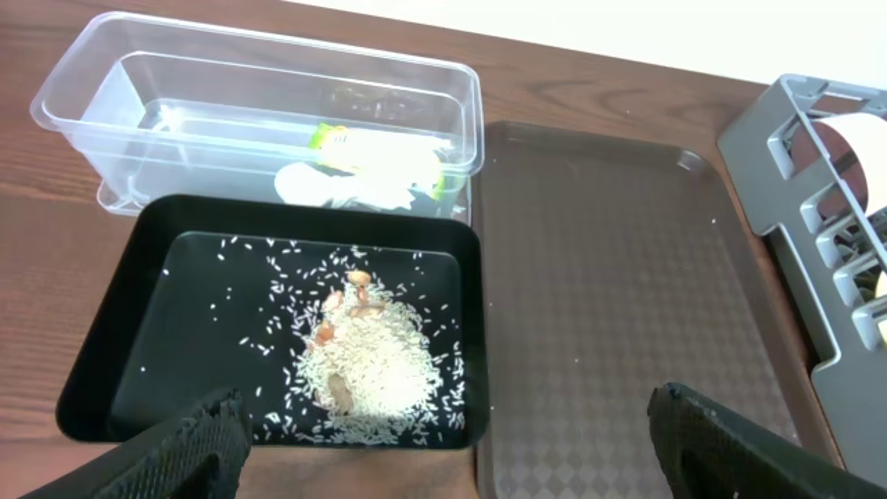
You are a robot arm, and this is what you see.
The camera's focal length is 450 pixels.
Tell me the sideways distance I'd have to cover to line up with the black tray at (161,352). I need it in cm.
Left by 21.3 cm.
The brown serving tray at (629,309) within 53 cm of the fingers' ends?
Yes.
How far must the end effector move forward until its tips are level with the black tray at (161,352)? I need it in cm.
19.4 cm.
